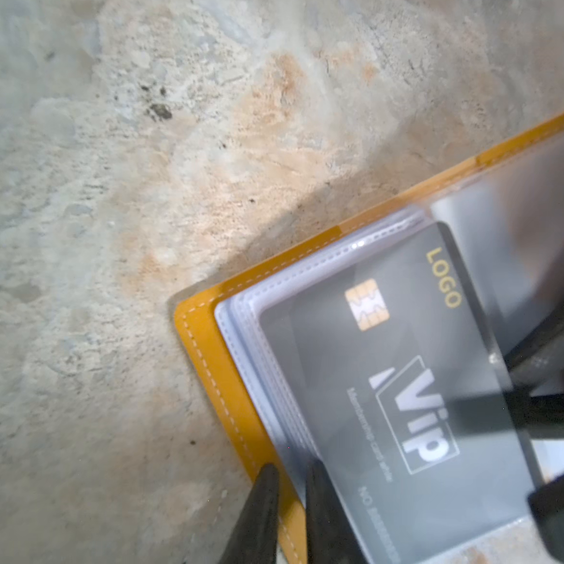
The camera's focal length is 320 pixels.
[request] I need to center on the mustard-yellow cover @ (224,387). Shift left or right?
[reply] Left
